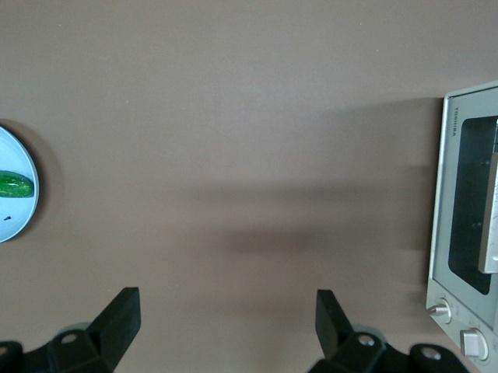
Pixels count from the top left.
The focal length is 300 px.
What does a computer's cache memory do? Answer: It keeps often-used data close to the processor so it can be reached faster.
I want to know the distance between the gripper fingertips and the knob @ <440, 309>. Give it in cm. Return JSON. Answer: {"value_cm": 43.5}
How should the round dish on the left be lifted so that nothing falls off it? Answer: Keep it level, gripping the rim
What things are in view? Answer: A plate, a green vegetable-like item, a microwave-like appliance and gripper fingers
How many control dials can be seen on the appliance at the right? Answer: Two
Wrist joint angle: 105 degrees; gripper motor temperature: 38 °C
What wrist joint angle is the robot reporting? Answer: The wrist joint angle is 105 degrees.
